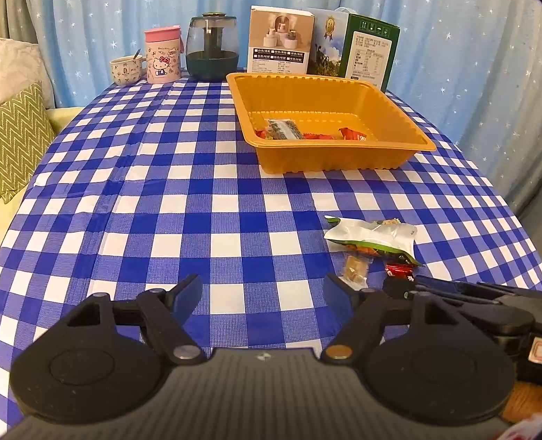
the point at [344, 364] distance to camera - 5.7 cm.
real distance the point at [79, 34] to the point at [344, 364] - 128.8 cm.
the point at [304, 179] distance from viewpoint - 31.3 cm.
the point at [246, 288] distance to camera - 21.1 cm.
depth reading for the point at [79, 34] - 63.7 cm.
the point at [273, 282] distance from lens - 21.7 cm.
far object the point at [165, 173] vs the point at [309, 26] - The point at [309, 26].
